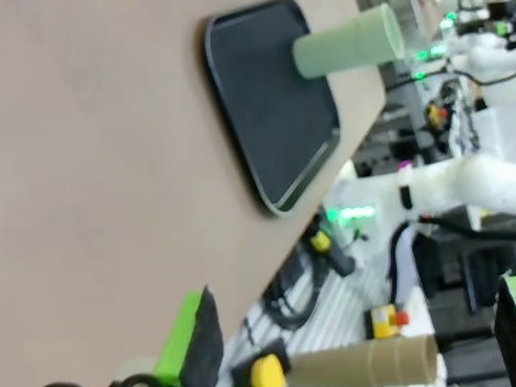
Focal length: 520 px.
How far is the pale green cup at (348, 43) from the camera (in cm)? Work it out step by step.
Actual size ≈ 17.2 cm
Edge pixels: (295, 59), (400, 29)
Size in the image = √((400 − 295)² + (59 − 29)²) = 109 px
Distance from the camera = focal length × actual size / size in the image = 520 × 17.2 / 109 = 82.1 cm
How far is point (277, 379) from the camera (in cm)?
73.6
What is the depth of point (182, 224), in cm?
47.8
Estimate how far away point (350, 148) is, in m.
0.955
